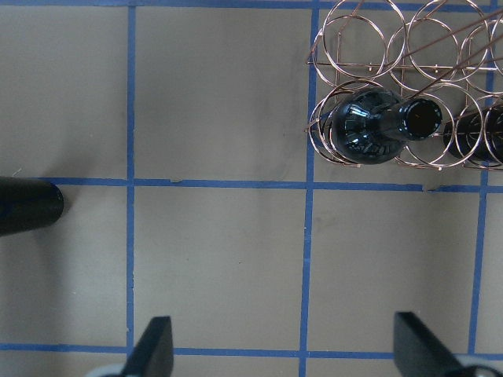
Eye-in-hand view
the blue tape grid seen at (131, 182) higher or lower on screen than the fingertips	higher
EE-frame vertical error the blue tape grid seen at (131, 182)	up: 3 centimeters
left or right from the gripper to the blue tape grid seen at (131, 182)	left
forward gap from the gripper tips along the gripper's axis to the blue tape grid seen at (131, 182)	34 centimeters
